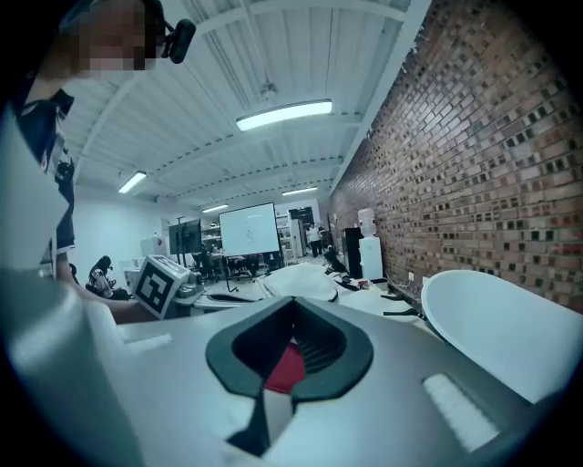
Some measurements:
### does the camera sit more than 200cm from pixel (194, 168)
Yes.

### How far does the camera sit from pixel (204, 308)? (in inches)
6.0in.

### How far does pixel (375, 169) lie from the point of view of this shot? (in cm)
176.9cm.

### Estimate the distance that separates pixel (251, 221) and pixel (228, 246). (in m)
0.705m.

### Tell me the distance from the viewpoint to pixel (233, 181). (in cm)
357.2cm.

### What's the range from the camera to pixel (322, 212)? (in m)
5.012m.

